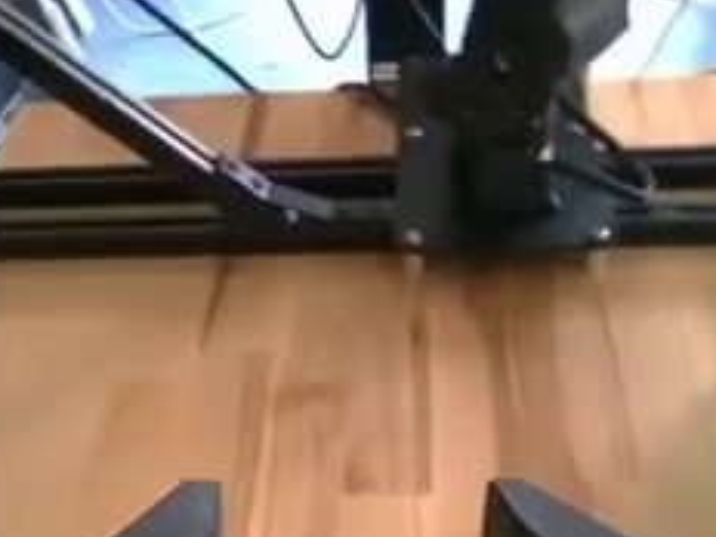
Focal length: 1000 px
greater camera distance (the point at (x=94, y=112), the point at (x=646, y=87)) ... The point at (x=646, y=87)
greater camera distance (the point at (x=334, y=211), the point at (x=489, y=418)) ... The point at (x=334, y=211)
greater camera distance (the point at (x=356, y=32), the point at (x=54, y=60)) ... The point at (x=356, y=32)
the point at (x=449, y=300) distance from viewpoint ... 59.2 centimeters
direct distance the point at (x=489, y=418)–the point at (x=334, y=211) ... 17.2 centimeters
